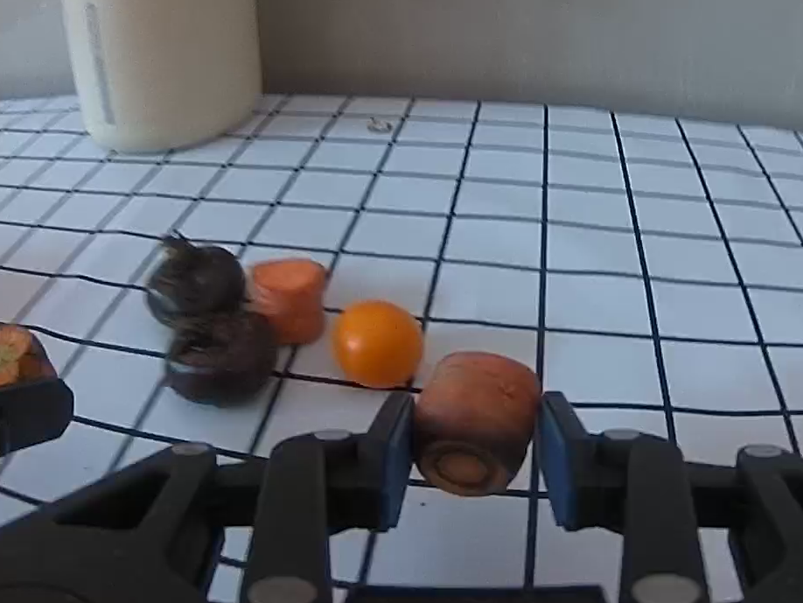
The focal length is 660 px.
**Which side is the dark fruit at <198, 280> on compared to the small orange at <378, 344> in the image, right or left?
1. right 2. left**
2. left

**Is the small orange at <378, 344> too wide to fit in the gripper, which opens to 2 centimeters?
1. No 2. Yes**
2. Yes

